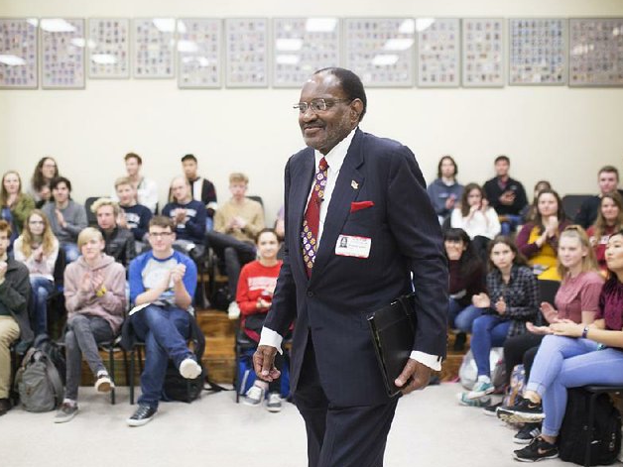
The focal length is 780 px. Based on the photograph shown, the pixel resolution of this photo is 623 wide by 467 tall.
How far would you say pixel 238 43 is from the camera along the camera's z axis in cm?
768

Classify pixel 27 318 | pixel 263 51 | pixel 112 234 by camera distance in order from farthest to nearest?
pixel 263 51
pixel 112 234
pixel 27 318

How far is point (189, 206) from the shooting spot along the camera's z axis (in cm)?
674

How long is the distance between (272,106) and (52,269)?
3.06 meters

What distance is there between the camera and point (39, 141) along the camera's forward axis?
774 cm

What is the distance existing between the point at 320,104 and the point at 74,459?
2.63 metres

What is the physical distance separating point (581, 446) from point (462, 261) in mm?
1918

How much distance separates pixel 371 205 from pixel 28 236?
4314 millimetres

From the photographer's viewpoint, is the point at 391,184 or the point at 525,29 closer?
the point at 391,184

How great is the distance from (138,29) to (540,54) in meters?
4.00

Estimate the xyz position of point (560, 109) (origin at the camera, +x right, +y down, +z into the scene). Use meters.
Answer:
(2.48, -1.24, 7.80)

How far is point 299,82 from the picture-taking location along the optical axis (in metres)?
7.78

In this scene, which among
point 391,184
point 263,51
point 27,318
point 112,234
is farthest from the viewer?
point 263,51

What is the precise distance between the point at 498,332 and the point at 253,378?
5.14 feet

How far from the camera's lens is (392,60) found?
7.72m

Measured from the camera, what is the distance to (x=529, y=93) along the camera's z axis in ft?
25.5

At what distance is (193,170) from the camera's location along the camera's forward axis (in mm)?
7369

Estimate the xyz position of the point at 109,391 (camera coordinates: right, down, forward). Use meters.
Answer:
(-1.28, 1.00, 4.91)

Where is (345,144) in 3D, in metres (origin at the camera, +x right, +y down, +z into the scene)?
(0.09, -0.24, 2.05)

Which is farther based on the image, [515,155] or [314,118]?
[515,155]

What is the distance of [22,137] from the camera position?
25.4ft

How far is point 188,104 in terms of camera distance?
7.76 m
